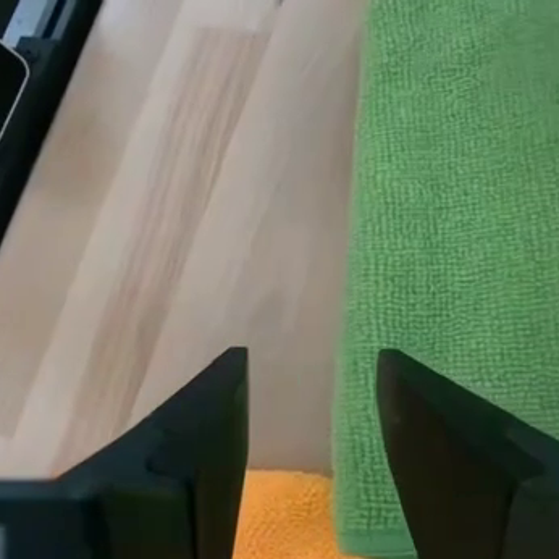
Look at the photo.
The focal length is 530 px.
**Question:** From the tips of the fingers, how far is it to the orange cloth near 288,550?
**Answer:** About 62 mm.

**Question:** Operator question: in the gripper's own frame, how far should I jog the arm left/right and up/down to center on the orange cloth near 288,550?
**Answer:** Left by 6 mm, then down by 61 mm.

